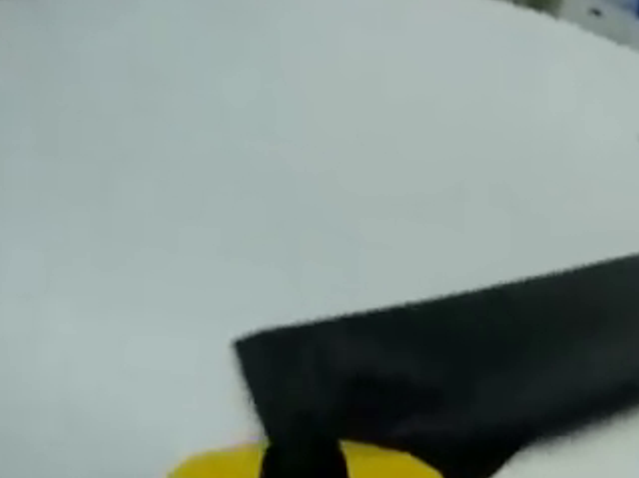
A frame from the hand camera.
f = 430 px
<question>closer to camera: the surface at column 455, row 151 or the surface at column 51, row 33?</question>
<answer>the surface at column 455, row 151</answer>
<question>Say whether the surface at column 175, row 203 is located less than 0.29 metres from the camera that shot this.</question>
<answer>yes</answer>
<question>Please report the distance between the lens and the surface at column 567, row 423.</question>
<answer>0.121 metres</answer>
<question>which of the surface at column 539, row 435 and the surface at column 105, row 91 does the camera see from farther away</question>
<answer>the surface at column 105, row 91</answer>
